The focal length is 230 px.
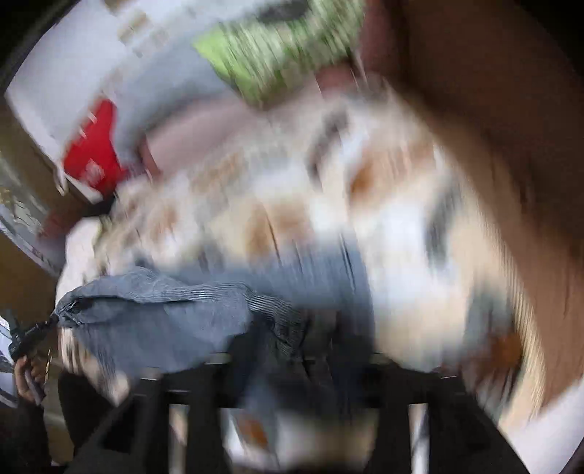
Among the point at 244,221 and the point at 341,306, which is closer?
the point at 341,306

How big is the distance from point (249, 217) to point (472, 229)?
287 millimetres

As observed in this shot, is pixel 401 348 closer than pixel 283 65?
Yes

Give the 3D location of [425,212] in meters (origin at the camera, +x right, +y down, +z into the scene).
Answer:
(0.143, -0.046, 0.216)

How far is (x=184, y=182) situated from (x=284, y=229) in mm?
380

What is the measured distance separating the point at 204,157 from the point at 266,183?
1.084 ft

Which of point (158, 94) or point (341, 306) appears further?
point (158, 94)

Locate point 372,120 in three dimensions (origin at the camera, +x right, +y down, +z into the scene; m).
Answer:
(0.141, -0.246, 0.342)

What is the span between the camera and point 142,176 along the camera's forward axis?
0.691 metres

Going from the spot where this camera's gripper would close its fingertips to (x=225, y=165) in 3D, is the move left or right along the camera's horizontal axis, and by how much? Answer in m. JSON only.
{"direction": "left", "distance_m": 0.155}

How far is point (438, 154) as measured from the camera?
25.1cm

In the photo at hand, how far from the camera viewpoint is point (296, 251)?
25.1 cm

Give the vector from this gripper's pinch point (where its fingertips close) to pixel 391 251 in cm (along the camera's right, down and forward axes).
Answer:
(9.4, -4.0, 8.1)

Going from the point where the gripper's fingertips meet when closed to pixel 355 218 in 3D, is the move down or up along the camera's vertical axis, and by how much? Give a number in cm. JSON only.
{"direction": "up", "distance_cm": 7.8}

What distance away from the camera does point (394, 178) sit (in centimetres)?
25.6

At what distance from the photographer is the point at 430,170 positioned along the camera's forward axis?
0.242 m

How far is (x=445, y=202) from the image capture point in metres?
0.212

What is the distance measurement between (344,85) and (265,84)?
8.63 inches

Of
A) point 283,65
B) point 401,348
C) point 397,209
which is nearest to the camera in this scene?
point 401,348

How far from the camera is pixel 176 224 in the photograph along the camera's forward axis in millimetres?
398

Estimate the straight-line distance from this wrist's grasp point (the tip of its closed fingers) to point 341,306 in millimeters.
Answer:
74

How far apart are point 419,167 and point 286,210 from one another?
0.632 feet

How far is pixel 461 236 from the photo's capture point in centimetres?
18.6

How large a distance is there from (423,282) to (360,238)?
0.267ft

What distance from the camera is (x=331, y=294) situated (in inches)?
7.89

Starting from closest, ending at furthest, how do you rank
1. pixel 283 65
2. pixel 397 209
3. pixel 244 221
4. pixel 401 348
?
pixel 401 348 < pixel 397 209 < pixel 244 221 < pixel 283 65

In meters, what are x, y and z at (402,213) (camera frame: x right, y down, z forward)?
(0.118, -0.046, 0.227)
